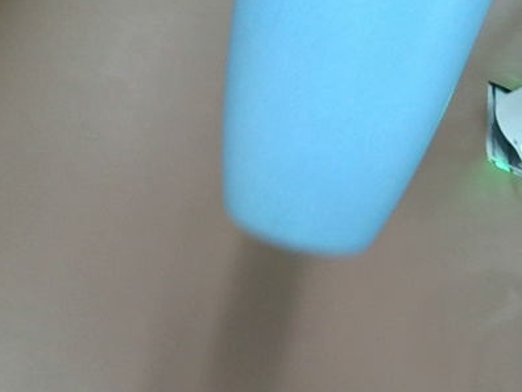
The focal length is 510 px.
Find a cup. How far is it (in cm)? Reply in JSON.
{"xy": [351, 78], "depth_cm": 20.0}
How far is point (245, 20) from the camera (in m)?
0.21
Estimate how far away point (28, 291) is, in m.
0.57
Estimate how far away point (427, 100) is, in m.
0.21
